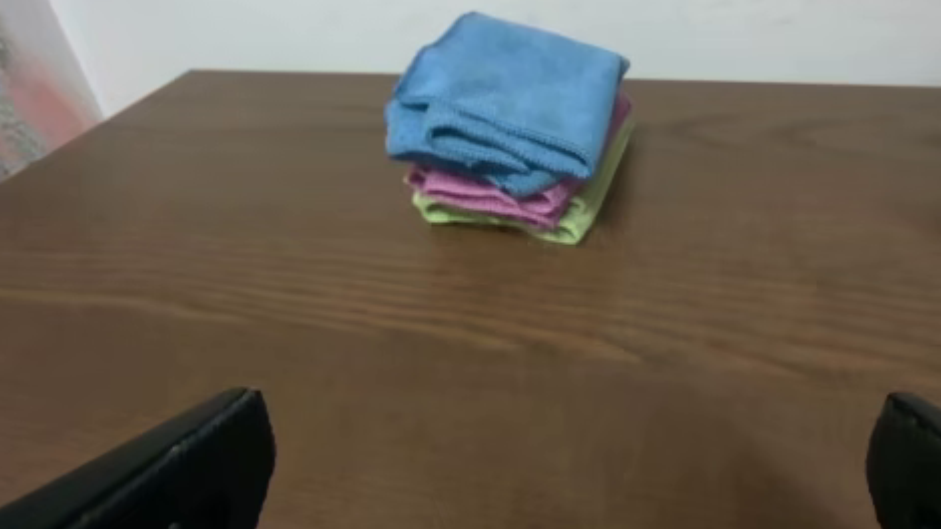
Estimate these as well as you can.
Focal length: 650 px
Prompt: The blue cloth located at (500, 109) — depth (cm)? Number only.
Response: 37.7

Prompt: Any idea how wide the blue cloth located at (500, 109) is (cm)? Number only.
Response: 12.8

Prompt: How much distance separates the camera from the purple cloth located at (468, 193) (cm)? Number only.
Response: 39.0

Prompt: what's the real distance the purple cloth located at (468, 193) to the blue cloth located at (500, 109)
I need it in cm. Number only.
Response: 5.4

